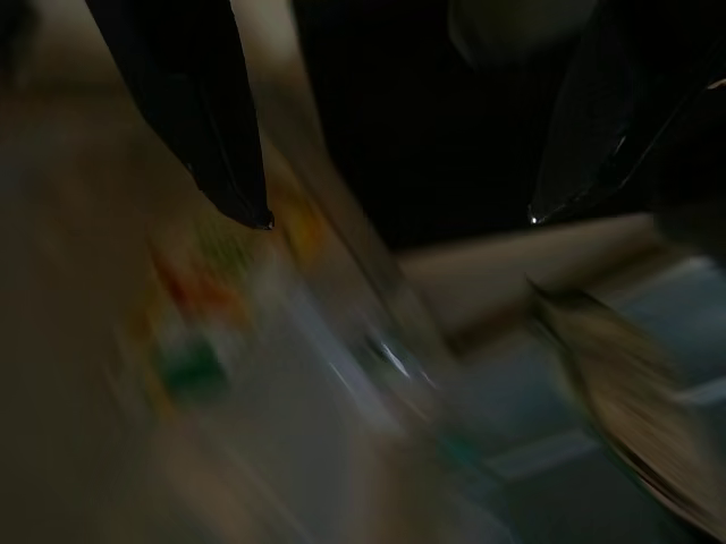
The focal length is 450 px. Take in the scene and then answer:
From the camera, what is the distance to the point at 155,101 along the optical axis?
0.226 feet

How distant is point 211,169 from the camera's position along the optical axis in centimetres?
8.2

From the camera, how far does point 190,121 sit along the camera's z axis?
0.072 metres

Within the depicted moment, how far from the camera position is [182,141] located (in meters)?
0.076
